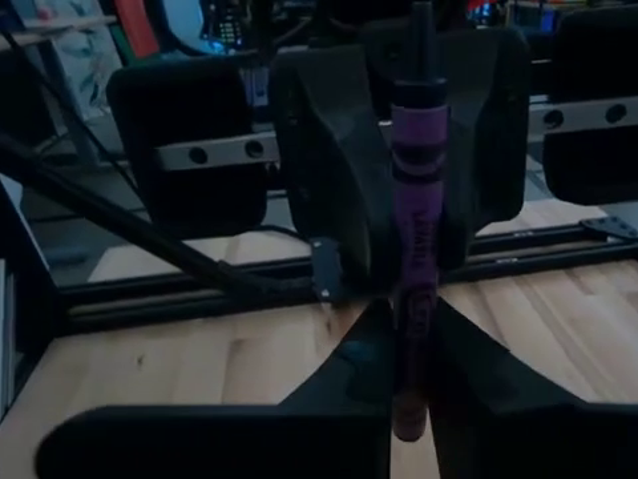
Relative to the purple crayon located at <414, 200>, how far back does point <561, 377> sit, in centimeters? 31.5 centimeters.
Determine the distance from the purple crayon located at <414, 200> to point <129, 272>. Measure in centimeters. 59.5 centimeters.
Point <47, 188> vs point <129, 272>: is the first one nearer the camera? Yes.
